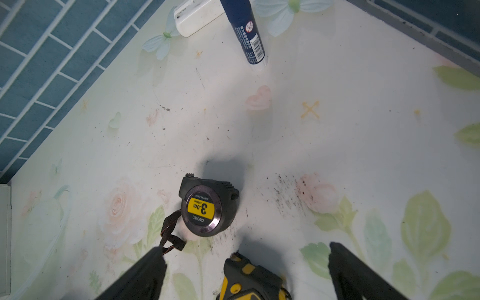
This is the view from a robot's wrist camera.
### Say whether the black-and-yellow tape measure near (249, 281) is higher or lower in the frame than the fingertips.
lower

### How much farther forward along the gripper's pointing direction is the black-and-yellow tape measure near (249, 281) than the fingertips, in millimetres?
28

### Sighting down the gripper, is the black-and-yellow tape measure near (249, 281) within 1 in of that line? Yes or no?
no

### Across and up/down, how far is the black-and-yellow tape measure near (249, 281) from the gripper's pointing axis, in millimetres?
6 right, 76 down

